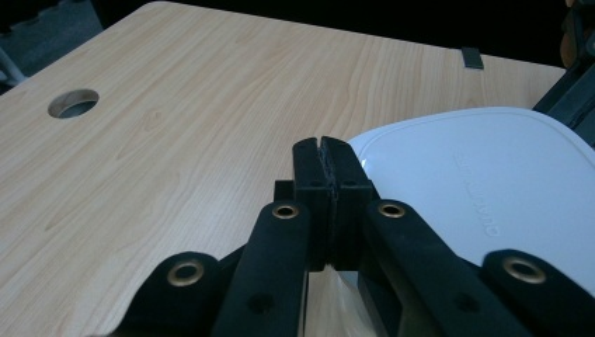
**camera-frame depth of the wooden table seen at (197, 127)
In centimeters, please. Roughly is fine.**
30 centimeters

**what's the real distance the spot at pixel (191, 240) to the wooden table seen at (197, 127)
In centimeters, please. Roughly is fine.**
12 centimeters

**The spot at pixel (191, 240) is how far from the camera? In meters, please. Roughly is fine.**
0.22 meters

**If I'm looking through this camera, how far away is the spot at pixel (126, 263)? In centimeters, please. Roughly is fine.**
21 centimeters

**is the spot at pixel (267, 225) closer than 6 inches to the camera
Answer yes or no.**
Yes

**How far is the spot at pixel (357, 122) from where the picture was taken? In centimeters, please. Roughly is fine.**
30 centimeters

